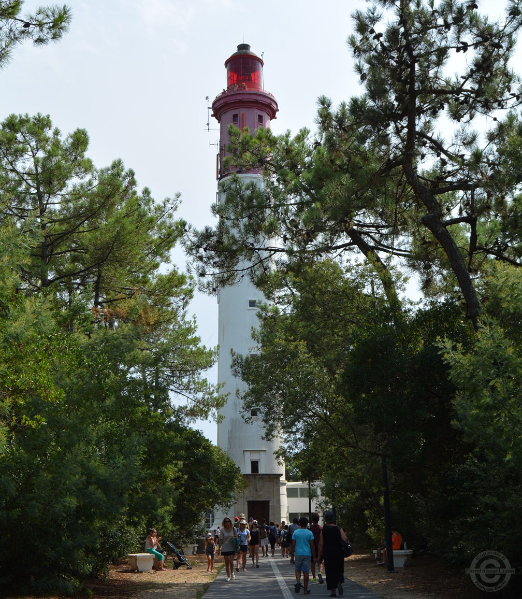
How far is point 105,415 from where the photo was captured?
12844mm

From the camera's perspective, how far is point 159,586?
15273mm

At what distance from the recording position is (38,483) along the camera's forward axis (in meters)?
10.0

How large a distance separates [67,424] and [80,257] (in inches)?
353

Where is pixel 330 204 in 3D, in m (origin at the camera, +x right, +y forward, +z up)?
(1.39, 13.41, 1.90)

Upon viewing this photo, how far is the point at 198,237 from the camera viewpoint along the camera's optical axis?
15414 mm

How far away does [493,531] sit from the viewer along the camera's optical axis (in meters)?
10.4

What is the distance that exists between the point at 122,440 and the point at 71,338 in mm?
2394

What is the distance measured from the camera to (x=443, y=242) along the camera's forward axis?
1340 cm

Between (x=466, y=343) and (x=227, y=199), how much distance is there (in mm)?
6115

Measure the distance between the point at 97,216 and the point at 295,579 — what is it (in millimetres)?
10955

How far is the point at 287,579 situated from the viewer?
53.1 ft

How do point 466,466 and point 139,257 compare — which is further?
point 139,257

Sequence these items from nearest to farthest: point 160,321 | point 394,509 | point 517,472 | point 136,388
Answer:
point 517,472, point 136,388, point 394,509, point 160,321

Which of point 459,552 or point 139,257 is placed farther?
point 139,257

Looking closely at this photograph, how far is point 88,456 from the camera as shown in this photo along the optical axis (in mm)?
11727

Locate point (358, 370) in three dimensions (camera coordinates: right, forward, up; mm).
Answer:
(2067, 14148, -1497)

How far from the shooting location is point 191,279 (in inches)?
923

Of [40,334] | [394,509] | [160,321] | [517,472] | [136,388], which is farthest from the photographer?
[160,321]

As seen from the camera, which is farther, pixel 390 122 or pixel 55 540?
pixel 390 122

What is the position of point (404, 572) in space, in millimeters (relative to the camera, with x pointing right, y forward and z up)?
(3364, 15641, -6383)

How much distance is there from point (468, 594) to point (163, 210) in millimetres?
15867

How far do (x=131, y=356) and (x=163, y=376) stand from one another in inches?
171
